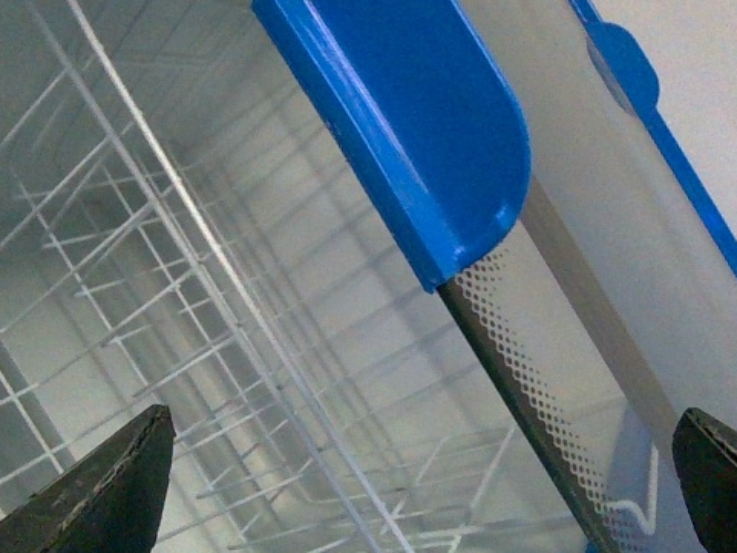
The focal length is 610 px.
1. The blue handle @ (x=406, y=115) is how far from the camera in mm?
about 151 mm
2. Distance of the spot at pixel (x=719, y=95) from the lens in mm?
about 470 mm
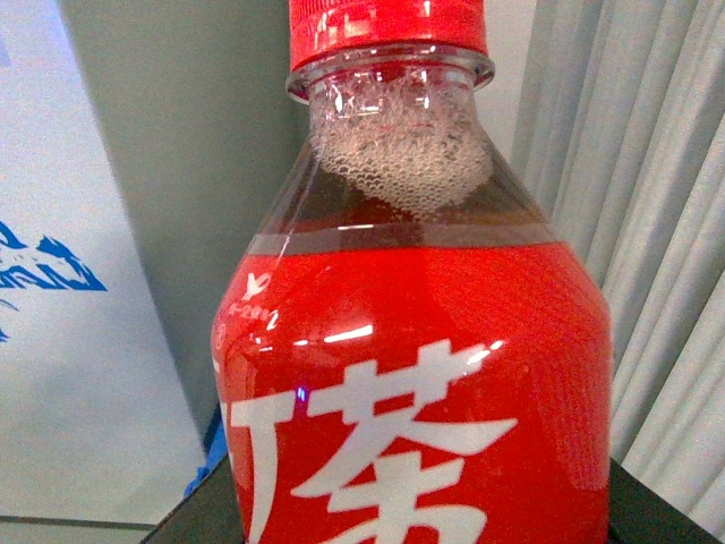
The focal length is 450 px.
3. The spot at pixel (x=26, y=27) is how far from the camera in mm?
about 227 mm
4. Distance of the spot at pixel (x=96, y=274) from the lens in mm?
about 338 mm
